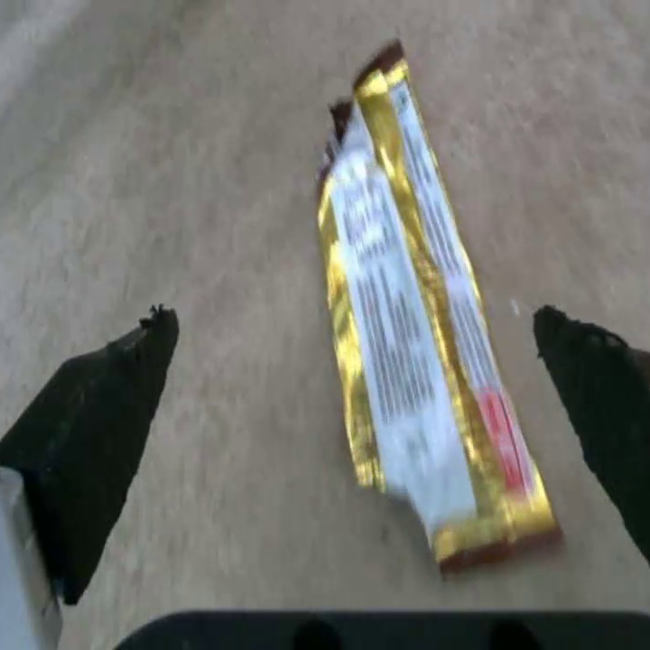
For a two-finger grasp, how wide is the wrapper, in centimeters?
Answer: 6.8 cm
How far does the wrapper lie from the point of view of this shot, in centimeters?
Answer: 17.6 cm
